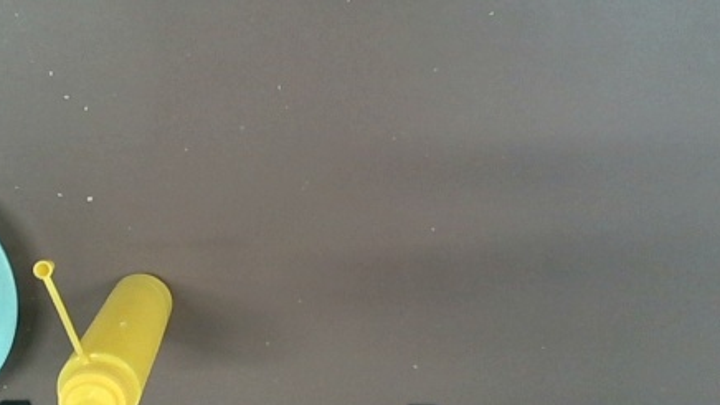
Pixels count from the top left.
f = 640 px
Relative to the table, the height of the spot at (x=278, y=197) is 0.0cm.
